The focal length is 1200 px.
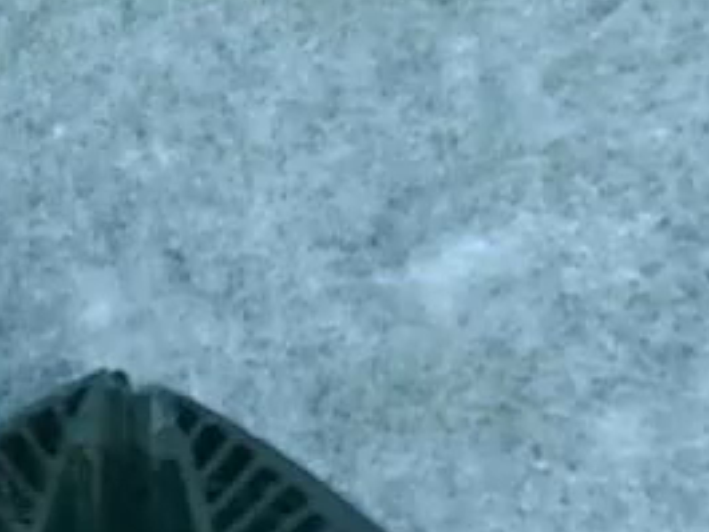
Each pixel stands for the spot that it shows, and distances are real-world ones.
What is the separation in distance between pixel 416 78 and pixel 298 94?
0.049 ft

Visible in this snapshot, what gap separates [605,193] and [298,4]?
0.045 meters

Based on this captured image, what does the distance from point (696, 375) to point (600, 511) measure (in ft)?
0.064

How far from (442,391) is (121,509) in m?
0.045

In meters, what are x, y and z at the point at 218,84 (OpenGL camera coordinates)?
(-0.017, 0.023, -0.153)

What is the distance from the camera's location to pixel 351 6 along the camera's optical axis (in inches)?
6.10

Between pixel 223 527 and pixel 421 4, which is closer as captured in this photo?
pixel 223 527

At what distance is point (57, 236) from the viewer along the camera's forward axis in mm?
149

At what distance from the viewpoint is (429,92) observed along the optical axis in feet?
0.503

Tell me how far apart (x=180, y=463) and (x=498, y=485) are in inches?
1.90

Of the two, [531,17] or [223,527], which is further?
[531,17]

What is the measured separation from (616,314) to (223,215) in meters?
0.049

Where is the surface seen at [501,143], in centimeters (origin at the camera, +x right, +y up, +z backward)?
(1.8, 1.5, -15.2)

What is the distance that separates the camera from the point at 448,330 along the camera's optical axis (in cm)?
14.8

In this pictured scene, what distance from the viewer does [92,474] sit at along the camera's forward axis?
113 millimetres

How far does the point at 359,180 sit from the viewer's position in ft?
0.496

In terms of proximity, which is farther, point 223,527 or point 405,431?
point 405,431

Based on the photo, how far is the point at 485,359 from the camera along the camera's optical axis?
0.485ft

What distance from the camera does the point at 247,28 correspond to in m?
0.154

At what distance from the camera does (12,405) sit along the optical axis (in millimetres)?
145

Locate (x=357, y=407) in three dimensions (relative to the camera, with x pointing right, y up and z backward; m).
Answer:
(0.000, -0.017, -0.146)
